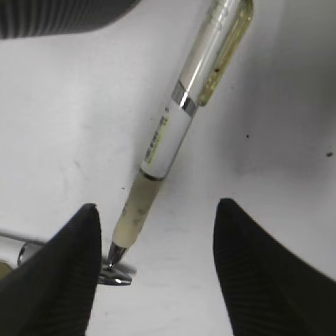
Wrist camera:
From this vantage point, how far off is the cream pen at <180, 133> (inches)?
Answer:
5.7 in
the depth at the spot at pixel <82, 176> (inches)?
Answer:
6.2 in
Camera-to-spot at pixel <152, 269> range (inches)?
Answer:
7.0 in
Which of the spot at pixel <291, 265> and the spot at pixel <84, 144> is at the front, depth-wise?
Answer:
the spot at pixel <291, 265>
How far back from the lens is the spot at pixel <252, 154> (inches)?
Answer:
6.0 in
distance the cream pen at <180, 133> and the spot at pixel <82, 176>
Measure in inches.
Answer:
2.0 in
What's the camera depth reading for the spot at pixel <312, 113> (inches)?
Answer:
5.7 in
